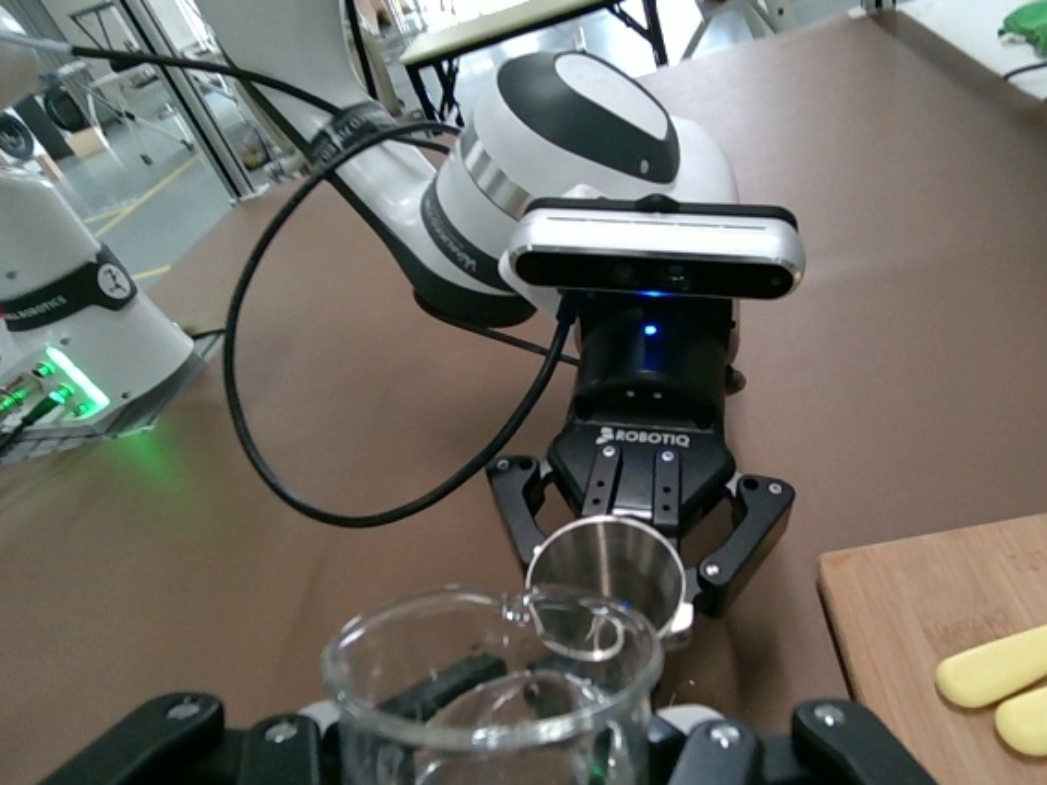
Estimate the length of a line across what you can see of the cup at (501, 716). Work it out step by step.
Physical size ≈ 4.7 cm
Endpoints: (340, 716), (649, 716)
Apparent size = 649 - 340 = 309 px
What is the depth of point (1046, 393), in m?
0.424
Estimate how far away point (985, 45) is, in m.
0.874
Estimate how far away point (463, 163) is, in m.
0.353
